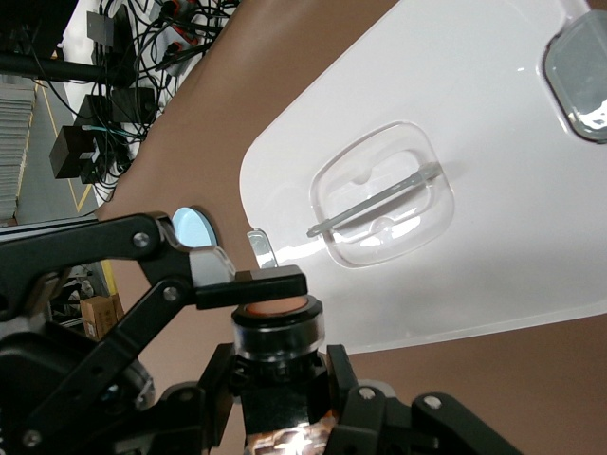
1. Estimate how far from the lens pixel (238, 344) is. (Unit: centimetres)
13.2
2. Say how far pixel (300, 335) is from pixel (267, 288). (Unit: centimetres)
2.3
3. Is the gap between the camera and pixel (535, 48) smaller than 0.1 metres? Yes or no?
no
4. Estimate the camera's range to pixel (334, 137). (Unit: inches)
12.4
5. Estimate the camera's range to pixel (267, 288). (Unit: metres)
0.141
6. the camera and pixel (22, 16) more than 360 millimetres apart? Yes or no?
yes
